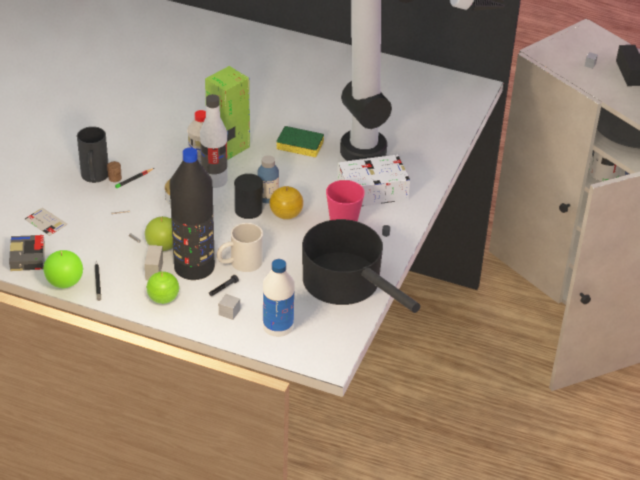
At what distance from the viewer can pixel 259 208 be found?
3101 millimetres

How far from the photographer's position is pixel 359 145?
325.0 cm

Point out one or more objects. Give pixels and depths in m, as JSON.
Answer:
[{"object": "box", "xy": [232, 106], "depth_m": 3.176}, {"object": "sponge", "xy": [300, 141], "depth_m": 3.282}]

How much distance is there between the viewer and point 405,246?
3052mm

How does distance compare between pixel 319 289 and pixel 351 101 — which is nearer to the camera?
pixel 319 289

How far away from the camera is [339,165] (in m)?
3.162

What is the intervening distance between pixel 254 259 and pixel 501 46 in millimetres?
950

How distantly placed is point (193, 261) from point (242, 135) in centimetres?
45.9

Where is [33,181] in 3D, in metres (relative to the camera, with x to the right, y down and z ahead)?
(-0.658, -0.134, 3.183)

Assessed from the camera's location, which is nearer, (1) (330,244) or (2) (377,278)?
(2) (377,278)

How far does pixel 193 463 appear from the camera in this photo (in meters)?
2.497

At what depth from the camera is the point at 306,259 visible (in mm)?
2879

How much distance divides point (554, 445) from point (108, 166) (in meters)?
1.361

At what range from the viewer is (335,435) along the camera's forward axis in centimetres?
358.8

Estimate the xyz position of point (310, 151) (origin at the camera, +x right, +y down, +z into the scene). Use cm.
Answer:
(-2.2, -20.9, 327.1)

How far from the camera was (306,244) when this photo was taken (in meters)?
2.944

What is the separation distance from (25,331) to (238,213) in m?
0.776

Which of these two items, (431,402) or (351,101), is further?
(431,402)
